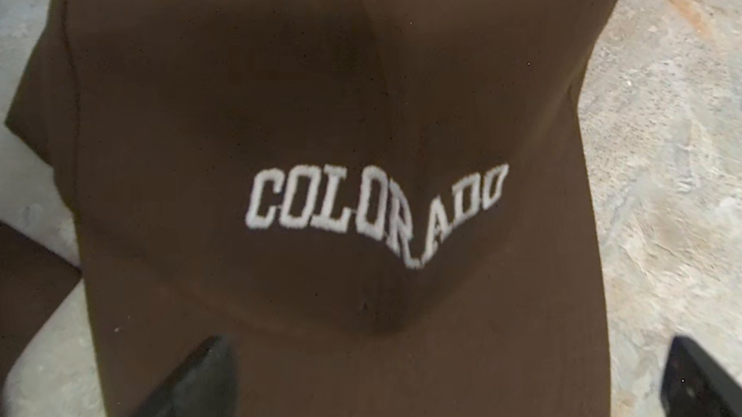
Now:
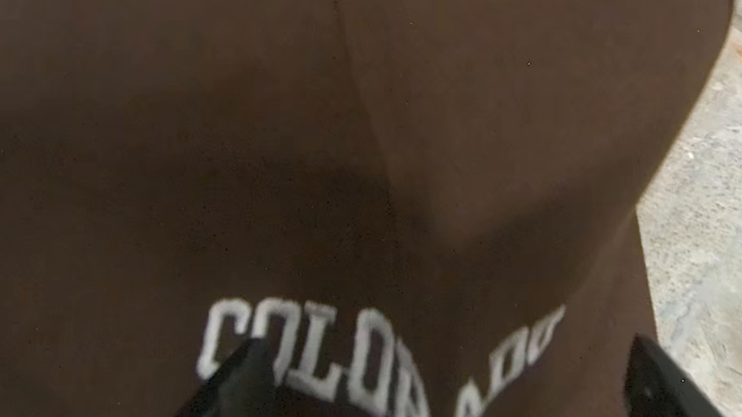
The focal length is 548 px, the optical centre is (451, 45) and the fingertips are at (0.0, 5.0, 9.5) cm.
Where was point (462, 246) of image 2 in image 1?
[435, 115]
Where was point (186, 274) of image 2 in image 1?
[236, 152]
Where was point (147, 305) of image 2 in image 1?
[206, 176]
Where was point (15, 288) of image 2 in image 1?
[116, 165]
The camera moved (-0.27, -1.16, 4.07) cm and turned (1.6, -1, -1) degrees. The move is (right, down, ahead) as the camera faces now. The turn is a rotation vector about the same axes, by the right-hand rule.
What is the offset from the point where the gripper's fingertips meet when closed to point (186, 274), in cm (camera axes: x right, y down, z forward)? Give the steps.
Same point in image 1: (236, 152)
Lens distortion: small
Corrected for the turn = (236, 152) rotated by (-1.6, 1, 1) degrees = (244, 164)
Disparity in y = 164 - 274 = -110 px
Pixels from centre = 164 - 45 = 119 px
Depth = (focal length * move down - pixels from centre * move ahead) / disparity = (548 * (-1.16) - 119 * 4.07) / (-110) = (-635.68 - 484.33) / (-110) = -1120.01 / (-110) = 10.2 cm
Right of the camera ≈ -4.9 cm
Down from the camera ≈ 4.0 cm
Offset = (right, down, depth) - fingertips = (-4.9, 4.0, 10.2) - (0.0, 5.0, 9.5) = (-4.9, -1.0, 0.7) cm
Between the fingers? maybe
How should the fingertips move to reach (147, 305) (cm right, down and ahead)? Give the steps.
Same point in image 1: (206, 176)
Lens distortion: small
Corrected for the turn = (206, 176) rotated by (-1.6, 1, 1) degrees = (213, 187)
Disparity in y = 187 - 305 = -118 px
Pixels from centre = 187 - 45 = 142 px
Depth = (focal length * move down - pixels from centre * move ahead) / disparity = (548 * (-1.16) - 142 * 4.07) / (-118) = (-635.68 - 577.94) / (-118) = -1213.62 / (-118) = 10.3 cm
Right of the camera ≈ -5.7 cm
Down from the camera ≈ 4.6 cm
Offset = (right, down, depth) - fingertips = (-5.7, 4.6, 10.3) - (0.0, 5.0, 9.5) = (-5.7, -0.4, 0.8) cm
Between the fingers? no
